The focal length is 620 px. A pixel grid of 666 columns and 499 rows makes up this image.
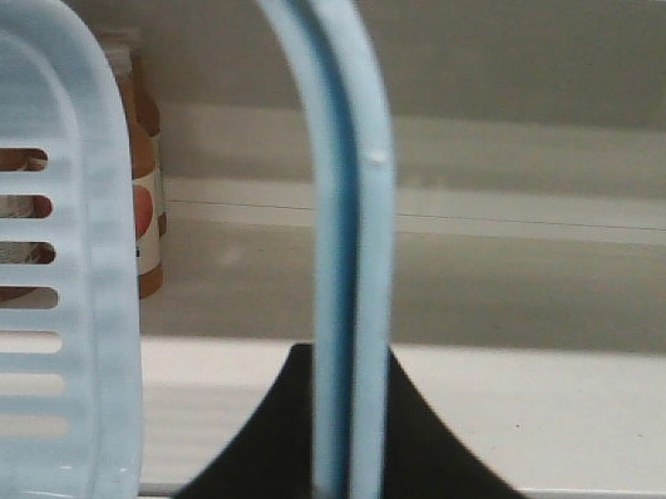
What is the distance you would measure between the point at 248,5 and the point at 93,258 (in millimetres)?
401

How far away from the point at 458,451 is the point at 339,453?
0.02m

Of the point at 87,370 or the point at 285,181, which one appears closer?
the point at 87,370

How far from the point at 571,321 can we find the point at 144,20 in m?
0.46

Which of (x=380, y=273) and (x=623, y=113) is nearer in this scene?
(x=380, y=273)

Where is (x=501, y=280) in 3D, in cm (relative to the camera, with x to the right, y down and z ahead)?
(15.9, 2.9, 58.5)

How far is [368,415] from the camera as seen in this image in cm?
8.6

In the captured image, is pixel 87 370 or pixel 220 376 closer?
pixel 87 370

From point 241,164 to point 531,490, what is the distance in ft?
1.33

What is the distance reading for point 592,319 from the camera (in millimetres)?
534

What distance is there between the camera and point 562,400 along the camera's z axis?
0.44 meters

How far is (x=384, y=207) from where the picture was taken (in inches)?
3.19

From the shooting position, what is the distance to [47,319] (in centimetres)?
23.1

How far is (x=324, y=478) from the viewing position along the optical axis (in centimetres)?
8.0

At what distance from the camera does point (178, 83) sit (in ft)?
1.93

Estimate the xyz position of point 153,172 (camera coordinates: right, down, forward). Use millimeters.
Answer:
(-143, -61, 491)

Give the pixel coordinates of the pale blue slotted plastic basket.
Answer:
[28,325]

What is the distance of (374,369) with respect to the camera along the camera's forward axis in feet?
0.29
